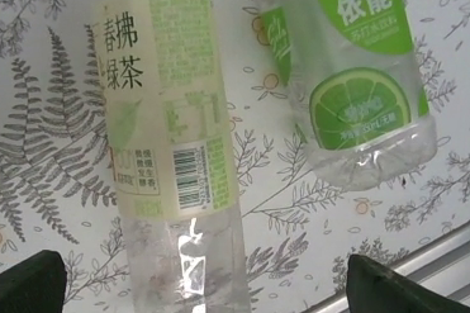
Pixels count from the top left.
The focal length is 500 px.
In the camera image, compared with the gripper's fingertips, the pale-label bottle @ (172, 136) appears higher.
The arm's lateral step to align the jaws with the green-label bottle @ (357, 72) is 7 centimetres to the right.
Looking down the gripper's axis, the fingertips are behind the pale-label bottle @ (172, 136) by 7 centimetres.
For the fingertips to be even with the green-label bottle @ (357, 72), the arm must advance 11 centimetres.
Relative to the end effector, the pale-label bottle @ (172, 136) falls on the left.
